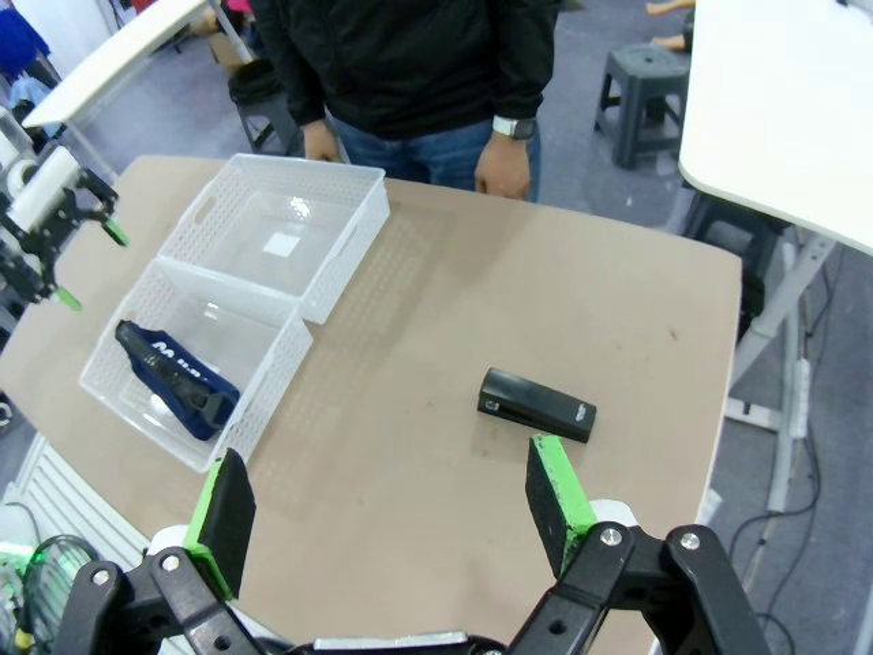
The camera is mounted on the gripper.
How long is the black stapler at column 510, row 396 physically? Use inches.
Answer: close to 4.4 in
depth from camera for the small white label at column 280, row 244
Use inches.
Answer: Around 26.9 in.
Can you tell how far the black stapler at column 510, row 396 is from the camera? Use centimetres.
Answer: The depth is 45.8 cm.
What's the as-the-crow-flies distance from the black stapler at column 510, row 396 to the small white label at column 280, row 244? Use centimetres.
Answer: Best guess: 41.5 cm.
